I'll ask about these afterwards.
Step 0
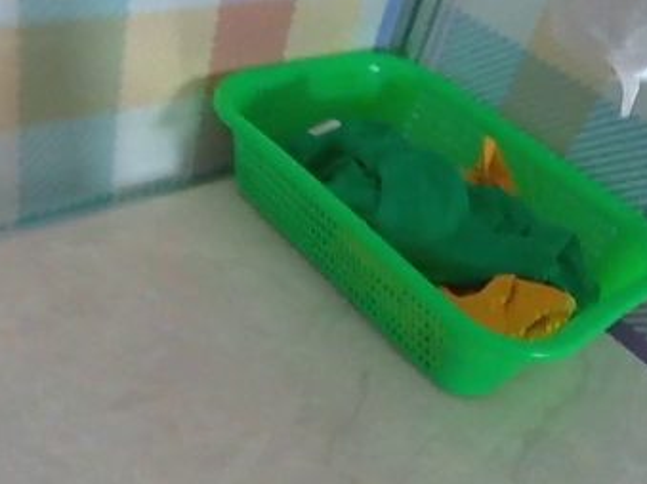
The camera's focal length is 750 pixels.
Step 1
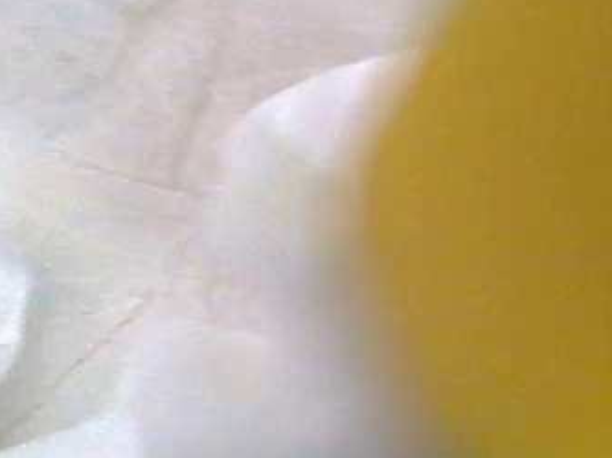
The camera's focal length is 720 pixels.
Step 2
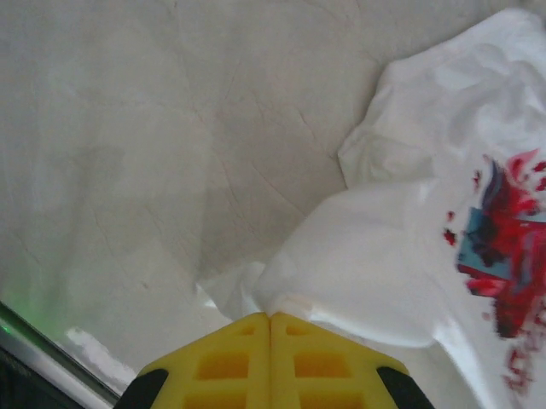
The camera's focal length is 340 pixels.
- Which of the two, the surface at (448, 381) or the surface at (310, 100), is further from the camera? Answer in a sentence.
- Depth comparison of the surface at (448, 381) and the surface at (310, 100): the farther is the surface at (448, 381).
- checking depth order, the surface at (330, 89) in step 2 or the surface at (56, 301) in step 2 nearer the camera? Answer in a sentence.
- Comparing the surface at (330, 89) in step 2 and the surface at (56, 301) in step 2, the smaller distance from the camera belongs to the surface at (56, 301) in step 2.
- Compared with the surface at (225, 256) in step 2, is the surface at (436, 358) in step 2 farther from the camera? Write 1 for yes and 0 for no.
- 1
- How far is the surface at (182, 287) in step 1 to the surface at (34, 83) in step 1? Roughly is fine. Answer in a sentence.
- As the crow flies, the surface at (182, 287) in step 1 to the surface at (34, 83) in step 1 is 86 millimetres.
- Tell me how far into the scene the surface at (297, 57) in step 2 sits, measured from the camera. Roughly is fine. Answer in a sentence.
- The estimated depth of the surface at (297, 57) in step 2 from the camera is 235 millimetres.
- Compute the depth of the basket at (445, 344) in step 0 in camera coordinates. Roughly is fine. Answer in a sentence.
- Seen from the camera, the basket at (445, 344) in step 0 lies at a depth of 536 millimetres.
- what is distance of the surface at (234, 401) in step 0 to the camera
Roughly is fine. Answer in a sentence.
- Looking through the camera, the surface at (234, 401) in step 0 is about 520 millimetres away.
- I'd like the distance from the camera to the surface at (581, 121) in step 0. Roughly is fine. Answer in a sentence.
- The surface at (581, 121) in step 0 appears at a camera distance of 712 millimetres.
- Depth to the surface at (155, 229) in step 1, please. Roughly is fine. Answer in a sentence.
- The camera depth at the surface at (155, 229) in step 1 is 233 millimetres.
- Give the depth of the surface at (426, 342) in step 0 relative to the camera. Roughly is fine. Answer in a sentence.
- From where the picture was taken, the surface at (426, 342) in step 0 is about 555 millimetres away.
